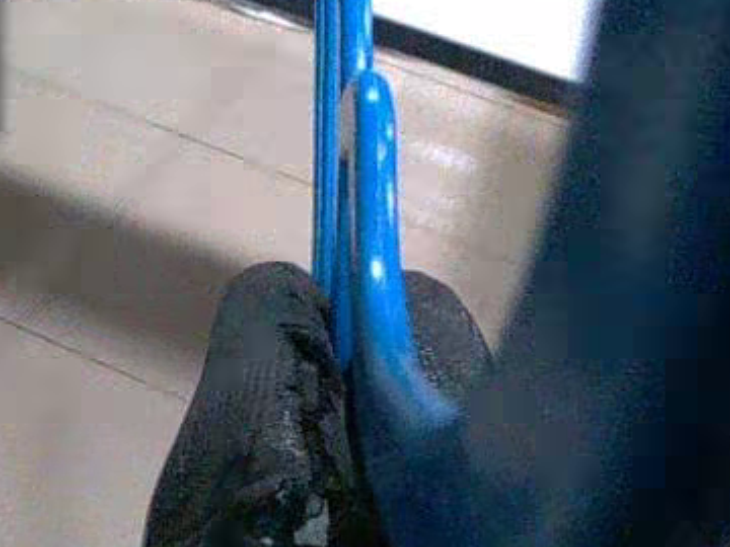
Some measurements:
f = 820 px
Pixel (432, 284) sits eight centimetres from the camera.
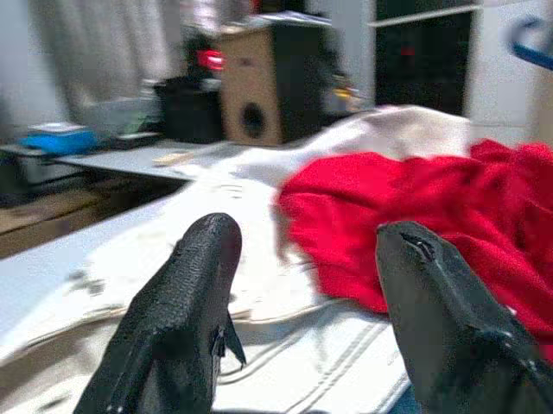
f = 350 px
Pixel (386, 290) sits ten centimetres from the camera.
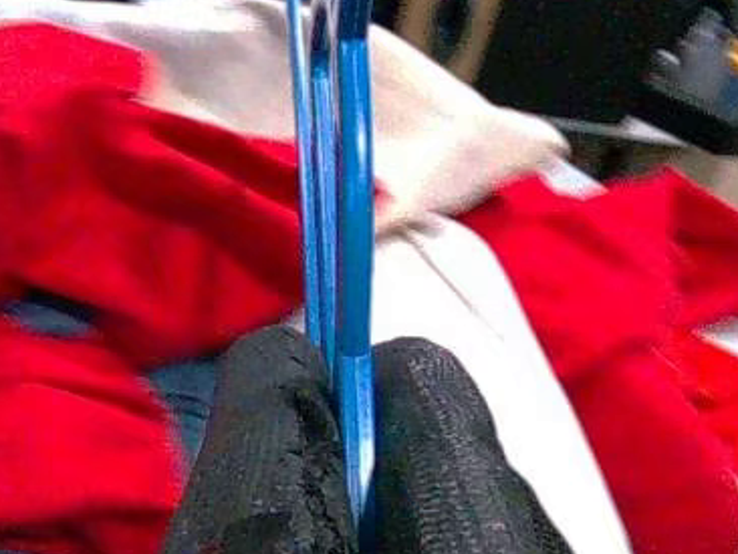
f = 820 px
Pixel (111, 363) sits twenty-two centimetres from the camera.
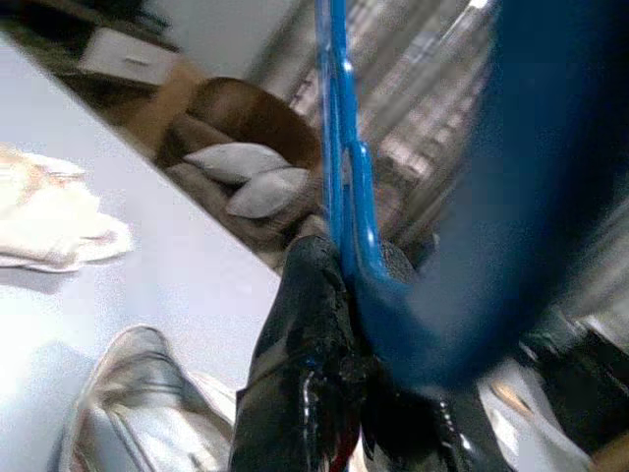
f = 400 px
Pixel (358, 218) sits eight centimetres from the camera.
